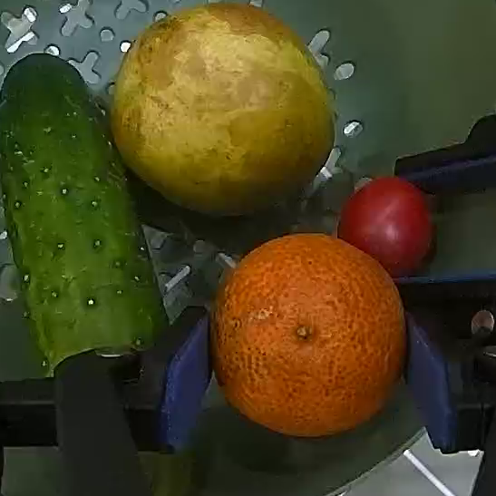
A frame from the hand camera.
A lid slides in horizontally and hides the cucumber only after hiding the yellow-green pear. From which side of the image does it enter: right or left?
Answer:
Right.
Would pulling the cucumber to the right bring it closer to the centre of the photo?
Answer:
Yes.
